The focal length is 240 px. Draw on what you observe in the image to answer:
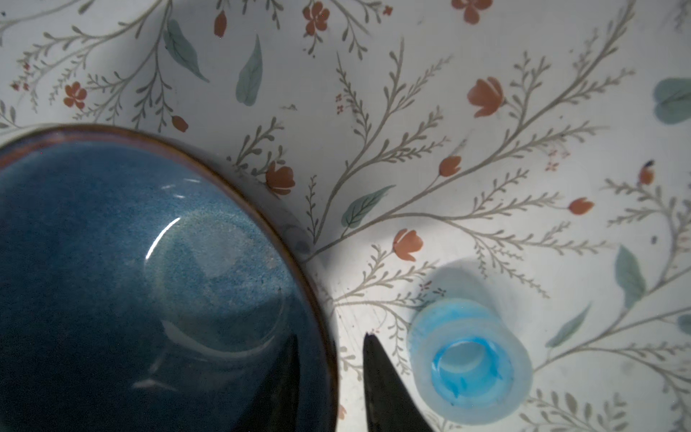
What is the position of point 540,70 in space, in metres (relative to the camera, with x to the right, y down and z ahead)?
(0.093, -0.058, 0.108)

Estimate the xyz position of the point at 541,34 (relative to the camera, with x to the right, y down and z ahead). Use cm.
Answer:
(9.1, -7.2, 10.6)

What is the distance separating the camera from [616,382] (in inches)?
4.77

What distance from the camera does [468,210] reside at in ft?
0.392

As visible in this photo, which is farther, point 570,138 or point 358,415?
point 358,415

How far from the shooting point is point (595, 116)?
0.353 feet

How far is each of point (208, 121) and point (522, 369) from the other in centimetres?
18.9

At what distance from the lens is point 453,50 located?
111mm

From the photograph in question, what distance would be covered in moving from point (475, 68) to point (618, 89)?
0.060 meters

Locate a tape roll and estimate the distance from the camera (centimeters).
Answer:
(470,366), 12.2 centimeters

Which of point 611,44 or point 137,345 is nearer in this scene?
point 611,44

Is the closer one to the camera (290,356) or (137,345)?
(290,356)

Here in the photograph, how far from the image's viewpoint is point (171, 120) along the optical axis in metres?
0.133

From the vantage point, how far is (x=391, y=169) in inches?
4.79

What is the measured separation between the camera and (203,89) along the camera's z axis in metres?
0.128

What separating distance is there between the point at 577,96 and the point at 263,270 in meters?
0.166

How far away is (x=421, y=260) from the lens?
0.126m

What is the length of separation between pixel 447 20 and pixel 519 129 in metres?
0.057
